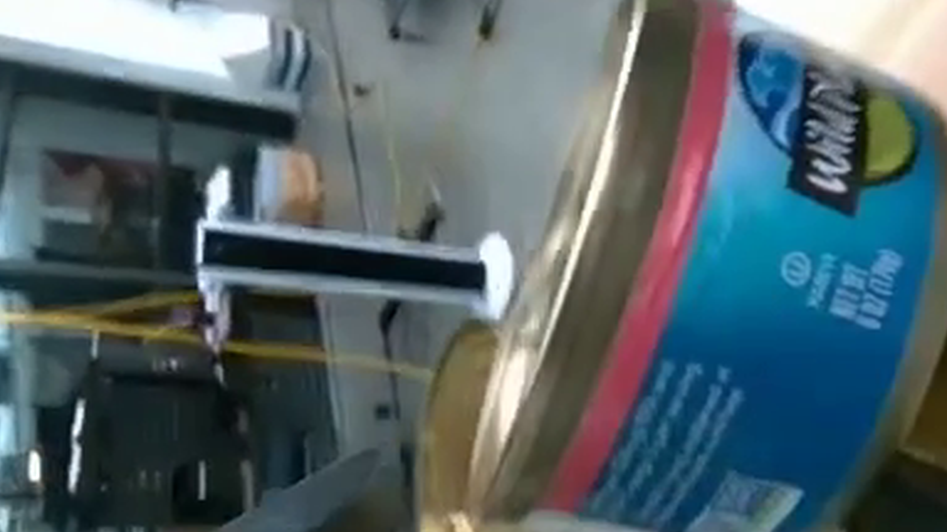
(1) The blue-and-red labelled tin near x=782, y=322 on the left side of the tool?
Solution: nope
